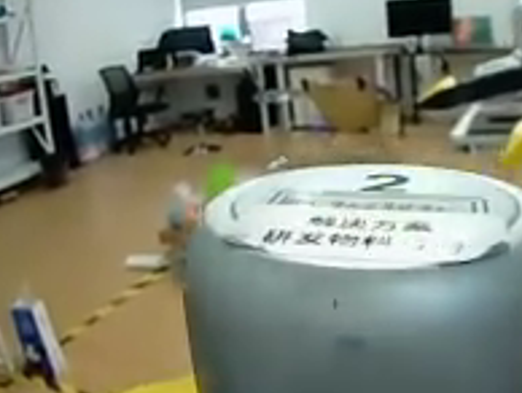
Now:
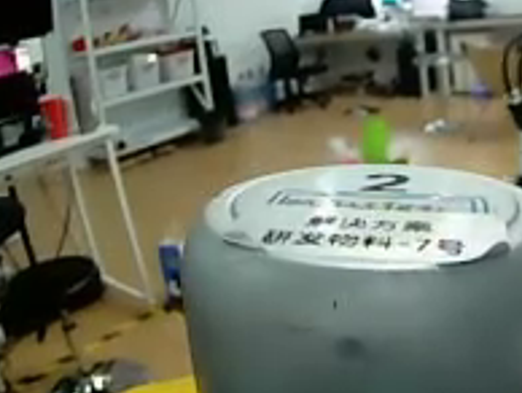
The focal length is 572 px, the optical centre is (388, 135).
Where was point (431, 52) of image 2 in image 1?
[271, 88]
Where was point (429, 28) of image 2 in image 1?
[268, 62]
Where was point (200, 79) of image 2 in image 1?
[41, 120]
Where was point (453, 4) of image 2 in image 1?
[292, 37]
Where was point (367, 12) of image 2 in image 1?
[205, 47]
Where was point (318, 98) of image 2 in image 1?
[158, 137]
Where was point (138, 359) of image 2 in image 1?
out of view
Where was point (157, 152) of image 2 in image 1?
[0, 199]
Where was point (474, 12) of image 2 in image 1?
[314, 45]
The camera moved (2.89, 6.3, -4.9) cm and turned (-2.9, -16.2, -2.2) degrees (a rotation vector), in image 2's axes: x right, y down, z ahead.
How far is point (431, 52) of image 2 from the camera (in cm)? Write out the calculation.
Same point in image 1: (271, 88)
Lens distortion: small
With the camera's turn undone = (271, 88) rotated by (2.9, 16.2, 2.2) degrees = (437, 58)
Parallax in x = 437 - 431 = 6 px, too small to triangulate
Depth ≈ 511.4 cm
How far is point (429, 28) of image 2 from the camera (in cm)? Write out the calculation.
Same point in image 1: (268, 62)
Lens distortion: small
With the camera's turn undone = (268, 62) rotated by (2.9, 16.2, 2.2) degrees = (435, 32)
Parallax in x = 435 - 429 = 6 px, too small to triangulate
Depth ≈ 510.7 cm
